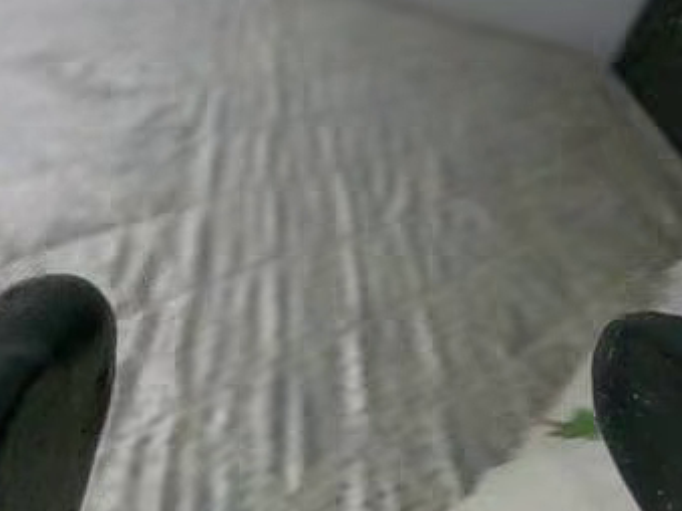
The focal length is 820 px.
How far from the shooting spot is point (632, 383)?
98mm

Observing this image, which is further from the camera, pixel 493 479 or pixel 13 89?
pixel 13 89

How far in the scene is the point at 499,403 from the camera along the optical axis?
2.193ft

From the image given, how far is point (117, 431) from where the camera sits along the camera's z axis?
52.3 cm

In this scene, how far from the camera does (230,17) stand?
3.632ft

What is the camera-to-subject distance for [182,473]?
20.18 inches

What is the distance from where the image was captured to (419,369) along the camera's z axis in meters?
0.67

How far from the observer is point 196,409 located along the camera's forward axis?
55.8 cm

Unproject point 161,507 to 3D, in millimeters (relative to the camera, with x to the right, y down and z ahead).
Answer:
(-109, 153, 488)

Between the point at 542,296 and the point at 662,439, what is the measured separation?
2.429 ft

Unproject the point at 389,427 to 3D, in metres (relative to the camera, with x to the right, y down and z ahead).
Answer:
(0.035, 0.128, 0.604)

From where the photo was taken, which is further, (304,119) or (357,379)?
(304,119)

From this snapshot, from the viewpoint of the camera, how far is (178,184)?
30.11 inches

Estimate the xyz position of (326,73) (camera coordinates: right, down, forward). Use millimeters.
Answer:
(-19, -231, 1064)

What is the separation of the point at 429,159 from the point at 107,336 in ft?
2.89

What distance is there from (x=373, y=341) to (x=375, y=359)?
22mm

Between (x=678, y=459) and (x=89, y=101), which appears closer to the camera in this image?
(x=678, y=459)

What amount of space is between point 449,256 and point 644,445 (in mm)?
723

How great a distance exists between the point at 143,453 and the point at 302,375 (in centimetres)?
14.6

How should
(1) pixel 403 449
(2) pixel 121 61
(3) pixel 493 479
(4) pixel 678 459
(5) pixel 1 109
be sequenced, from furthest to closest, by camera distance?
(2) pixel 121 61 → (5) pixel 1 109 → (1) pixel 403 449 → (3) pixel 493 479 → (4) pixel 678 459

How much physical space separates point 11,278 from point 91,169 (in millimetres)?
168

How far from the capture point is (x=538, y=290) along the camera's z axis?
0.82m

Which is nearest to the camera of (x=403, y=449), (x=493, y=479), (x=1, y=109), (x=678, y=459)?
(x=678, y=459)
